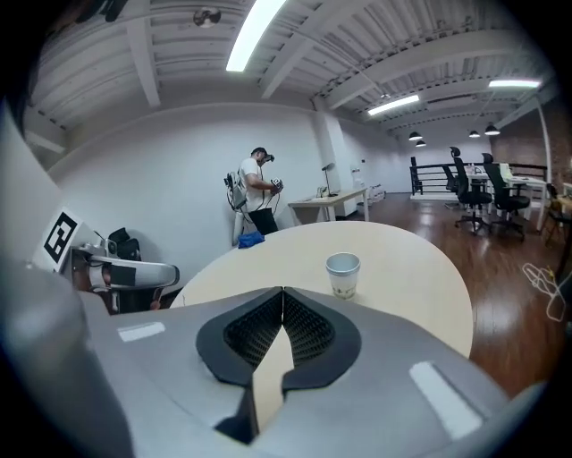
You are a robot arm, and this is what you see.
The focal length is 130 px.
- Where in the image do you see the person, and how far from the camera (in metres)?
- (252, 192), 1.3 m
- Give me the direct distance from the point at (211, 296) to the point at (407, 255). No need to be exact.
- Approximately 0.6 m
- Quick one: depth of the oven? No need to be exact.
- Oven not visible
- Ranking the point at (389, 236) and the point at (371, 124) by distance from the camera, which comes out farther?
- The point at (371, 124)
